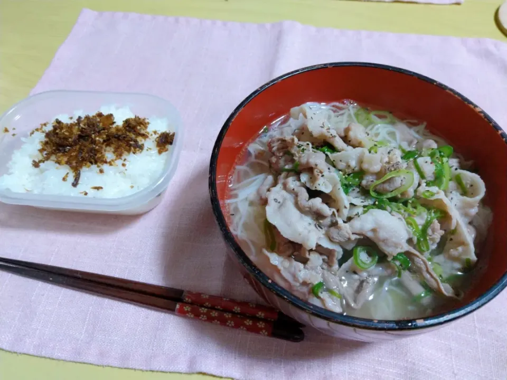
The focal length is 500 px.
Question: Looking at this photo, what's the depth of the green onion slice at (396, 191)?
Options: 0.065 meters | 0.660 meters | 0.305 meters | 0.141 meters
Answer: 0.305 meters

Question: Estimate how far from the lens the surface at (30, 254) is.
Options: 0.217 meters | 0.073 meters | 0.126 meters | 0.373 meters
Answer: 0.373 meters

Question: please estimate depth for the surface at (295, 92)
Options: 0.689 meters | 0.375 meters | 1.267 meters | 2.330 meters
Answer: 0.375 meters

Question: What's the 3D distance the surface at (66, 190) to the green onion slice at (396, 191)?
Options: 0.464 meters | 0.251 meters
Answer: 0.251 meters

